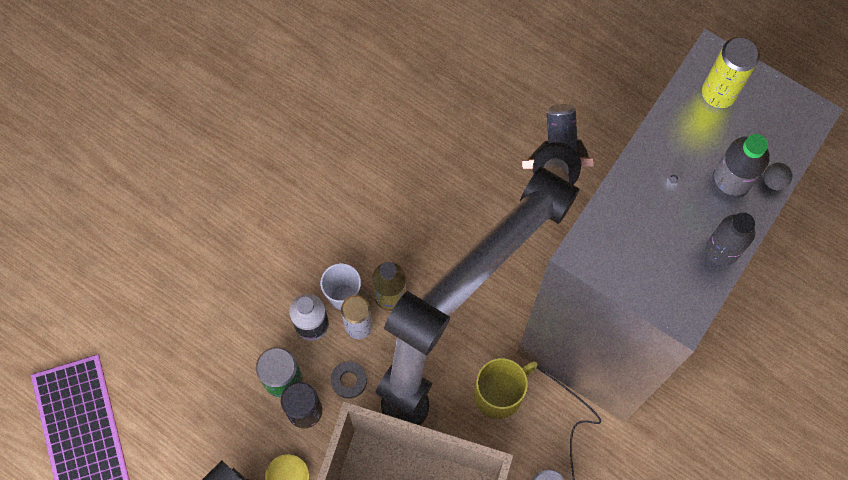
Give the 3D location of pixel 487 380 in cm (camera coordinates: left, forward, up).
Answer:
(-12.0, 230.3, -26.5)

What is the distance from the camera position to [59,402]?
7.462ft

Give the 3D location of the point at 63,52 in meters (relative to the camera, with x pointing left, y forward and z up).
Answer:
(0.741, 2.511, 0.385)

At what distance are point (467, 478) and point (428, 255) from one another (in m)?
0.436

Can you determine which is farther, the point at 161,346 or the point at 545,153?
the point at 161,346

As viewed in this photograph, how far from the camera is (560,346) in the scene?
2096 millimetres

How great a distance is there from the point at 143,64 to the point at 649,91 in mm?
1036

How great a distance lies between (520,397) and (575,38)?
760 millimetres

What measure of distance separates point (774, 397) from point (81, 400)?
1.297m

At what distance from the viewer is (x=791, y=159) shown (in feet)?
5.865

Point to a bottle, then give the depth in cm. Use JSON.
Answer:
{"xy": [741, 166], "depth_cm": 167.1}

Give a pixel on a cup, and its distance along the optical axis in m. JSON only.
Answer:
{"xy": [340, 283], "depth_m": 2.349}

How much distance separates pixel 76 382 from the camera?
7.500 feet

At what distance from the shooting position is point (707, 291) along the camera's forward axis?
1.726m

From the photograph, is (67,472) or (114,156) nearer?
(67,472)

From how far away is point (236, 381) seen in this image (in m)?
2.305

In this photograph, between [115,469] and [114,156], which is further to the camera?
[114,156]

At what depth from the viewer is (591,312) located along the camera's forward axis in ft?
6.000

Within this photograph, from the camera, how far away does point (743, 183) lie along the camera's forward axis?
5.600 ft
